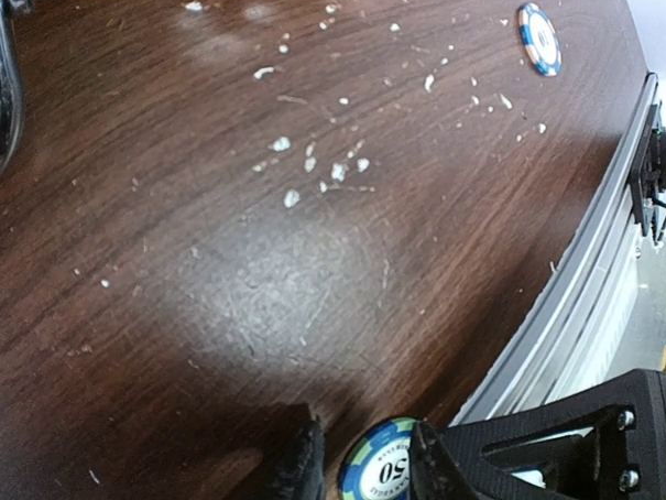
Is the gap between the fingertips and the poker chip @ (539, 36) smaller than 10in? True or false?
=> True
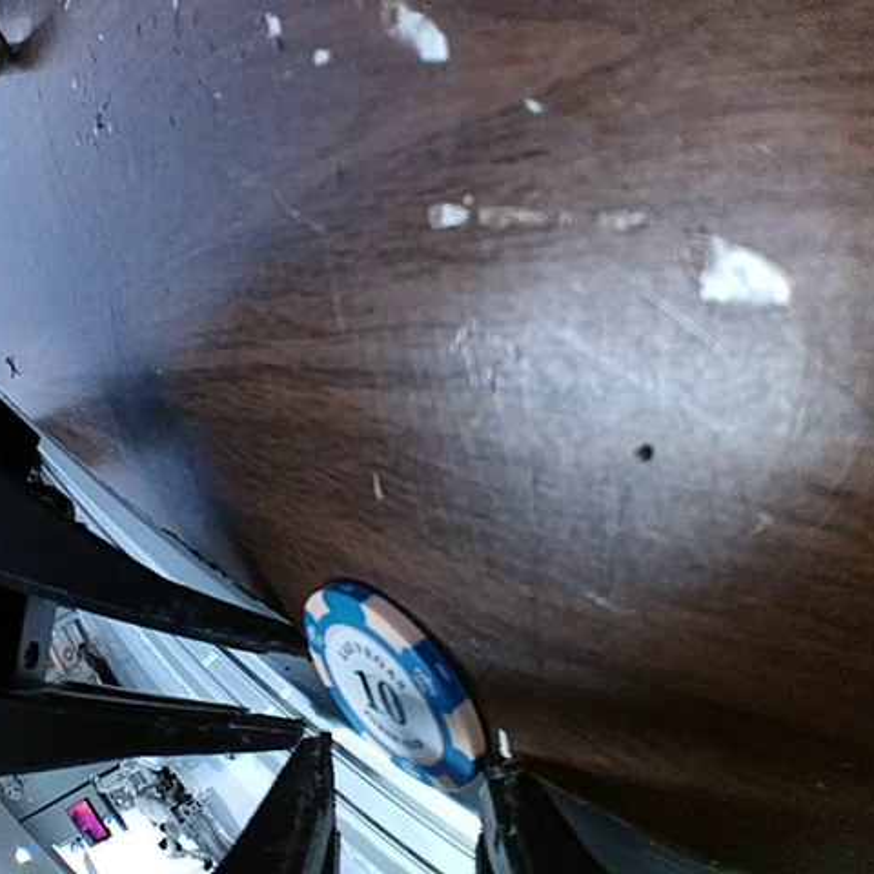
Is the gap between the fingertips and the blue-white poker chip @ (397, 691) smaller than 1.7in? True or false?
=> True
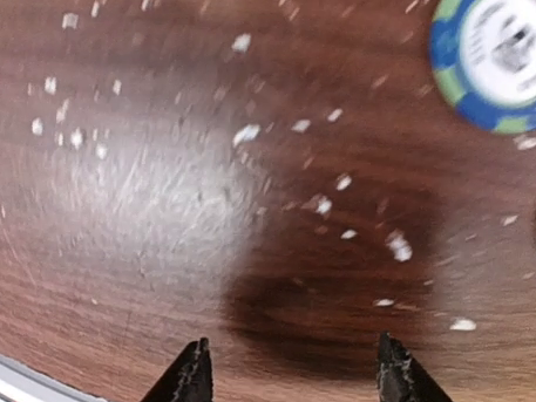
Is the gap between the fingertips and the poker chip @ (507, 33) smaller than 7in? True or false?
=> True
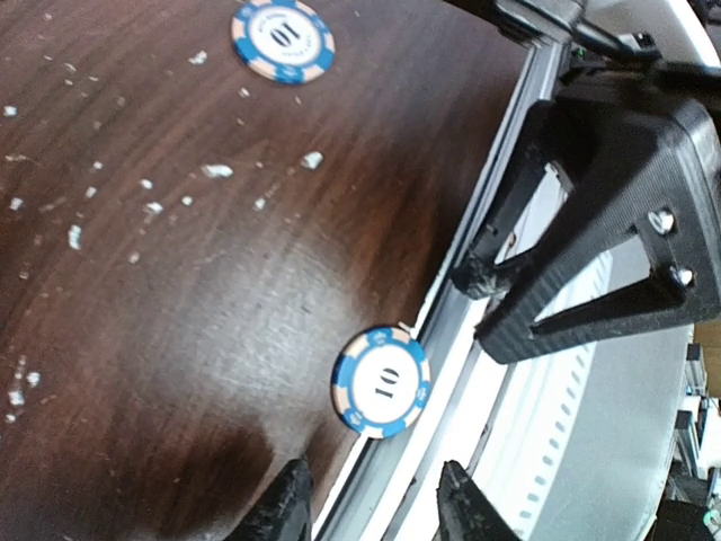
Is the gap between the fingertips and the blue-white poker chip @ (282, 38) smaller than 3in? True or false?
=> False
